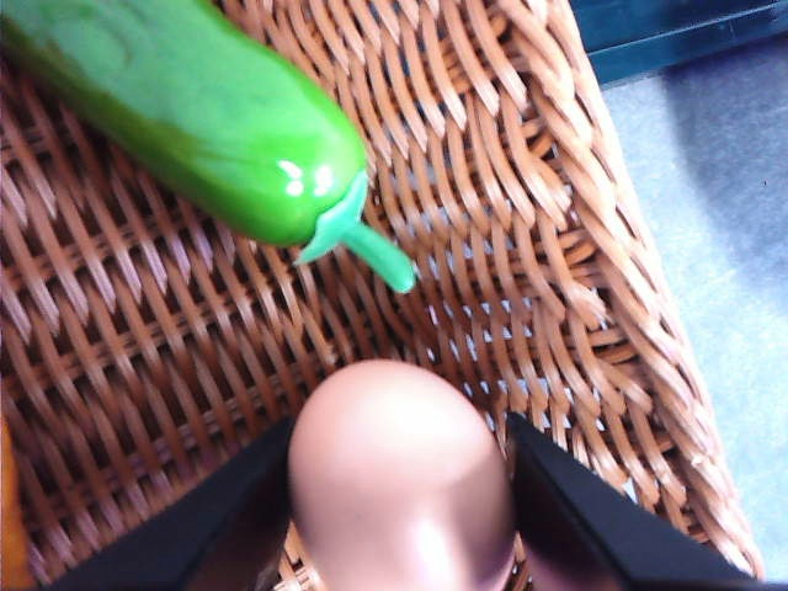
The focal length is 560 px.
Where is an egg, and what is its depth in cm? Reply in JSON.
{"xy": [403, 507], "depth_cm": 8.4}
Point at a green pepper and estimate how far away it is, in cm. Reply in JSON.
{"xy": [214, 113], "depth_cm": 9.4}
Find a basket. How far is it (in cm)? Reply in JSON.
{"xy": [163, 335], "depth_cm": 12.1}
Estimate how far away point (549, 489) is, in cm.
9.4
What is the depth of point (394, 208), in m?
0.128
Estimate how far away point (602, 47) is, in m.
0.178
